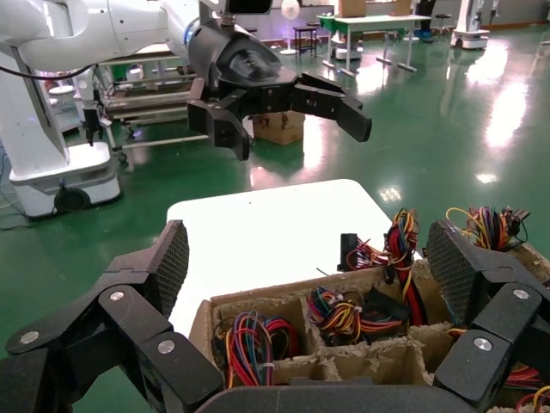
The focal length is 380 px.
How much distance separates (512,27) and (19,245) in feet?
29.225

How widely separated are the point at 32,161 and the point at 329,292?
2.365 metres

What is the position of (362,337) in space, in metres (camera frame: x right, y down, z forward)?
(0.093, 0.139, 0.394)

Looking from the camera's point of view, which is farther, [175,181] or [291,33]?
[291,33]

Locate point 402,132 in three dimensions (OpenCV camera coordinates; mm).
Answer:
(1118, -642, 3262)

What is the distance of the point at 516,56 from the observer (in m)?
5.445

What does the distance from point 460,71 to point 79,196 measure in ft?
15.416

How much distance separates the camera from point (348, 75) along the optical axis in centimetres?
491.6

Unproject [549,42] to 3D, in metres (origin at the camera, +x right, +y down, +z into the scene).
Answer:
(4.486, -2.675, 6.008)

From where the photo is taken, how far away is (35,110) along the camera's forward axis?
205.3 centimetres

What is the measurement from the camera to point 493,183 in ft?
8.183

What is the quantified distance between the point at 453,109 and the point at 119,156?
124.27 inches

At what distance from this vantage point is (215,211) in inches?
41.88

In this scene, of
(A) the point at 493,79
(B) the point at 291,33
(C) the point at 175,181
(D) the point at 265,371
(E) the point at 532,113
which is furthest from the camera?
(B) the point at 291,33

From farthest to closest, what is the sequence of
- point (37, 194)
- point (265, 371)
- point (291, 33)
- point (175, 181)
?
point (291, 33) > point (175, 181) > point (37, 194) > point (265, 371)

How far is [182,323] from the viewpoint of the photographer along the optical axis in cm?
71.7

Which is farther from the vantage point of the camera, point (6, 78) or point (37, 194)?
point (37, 194)

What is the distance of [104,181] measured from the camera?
245.3 cm

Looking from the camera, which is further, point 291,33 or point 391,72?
point 291,33

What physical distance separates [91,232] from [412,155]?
2340mm

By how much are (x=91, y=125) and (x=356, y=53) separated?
4655mm

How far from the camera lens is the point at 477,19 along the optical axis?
20.550ft

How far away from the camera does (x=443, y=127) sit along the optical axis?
131.42 inches
